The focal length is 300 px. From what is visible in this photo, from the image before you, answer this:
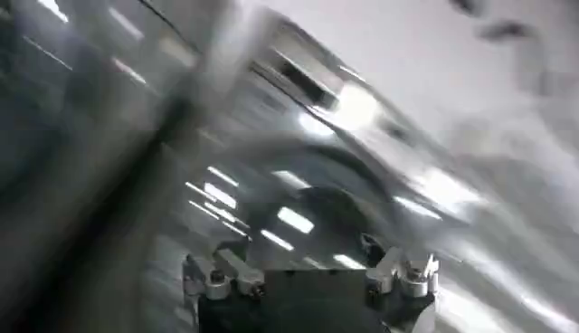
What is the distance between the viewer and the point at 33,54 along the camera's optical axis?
0.52 m

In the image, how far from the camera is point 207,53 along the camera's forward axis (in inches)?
23.42

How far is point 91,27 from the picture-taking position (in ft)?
1.80

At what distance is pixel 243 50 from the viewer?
23.97 inches

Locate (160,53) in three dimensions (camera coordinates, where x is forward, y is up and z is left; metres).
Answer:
(0.574, 0.229, 0.257)

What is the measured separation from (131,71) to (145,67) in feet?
0.09

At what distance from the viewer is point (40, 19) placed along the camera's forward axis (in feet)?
1.72

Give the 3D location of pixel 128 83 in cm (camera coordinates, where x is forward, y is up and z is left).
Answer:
(56.2, 16.7, 31.5)

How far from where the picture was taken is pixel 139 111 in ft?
1.86

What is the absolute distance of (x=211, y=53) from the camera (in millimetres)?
597

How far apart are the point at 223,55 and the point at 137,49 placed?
16.5cm

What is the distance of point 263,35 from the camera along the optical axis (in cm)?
61.9

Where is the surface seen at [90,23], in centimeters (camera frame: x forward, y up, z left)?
(54.7, 27.7, 37.9)

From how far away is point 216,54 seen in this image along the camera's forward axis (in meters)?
0.60

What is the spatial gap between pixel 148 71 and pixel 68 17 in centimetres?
16.2
